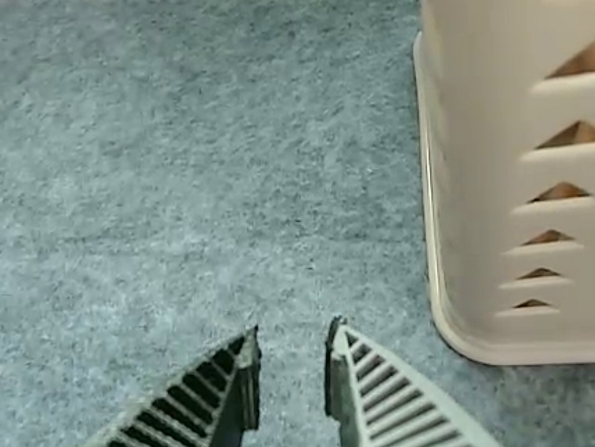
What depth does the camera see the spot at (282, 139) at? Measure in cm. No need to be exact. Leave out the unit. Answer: 24
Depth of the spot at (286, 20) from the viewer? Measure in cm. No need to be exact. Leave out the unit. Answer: 28
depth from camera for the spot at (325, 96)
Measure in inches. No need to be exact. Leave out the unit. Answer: 10
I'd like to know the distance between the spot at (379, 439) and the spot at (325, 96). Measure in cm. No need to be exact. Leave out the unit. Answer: 18
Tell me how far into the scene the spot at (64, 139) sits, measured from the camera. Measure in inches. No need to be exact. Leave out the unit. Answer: 11
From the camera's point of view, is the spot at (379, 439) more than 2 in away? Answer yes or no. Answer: yes
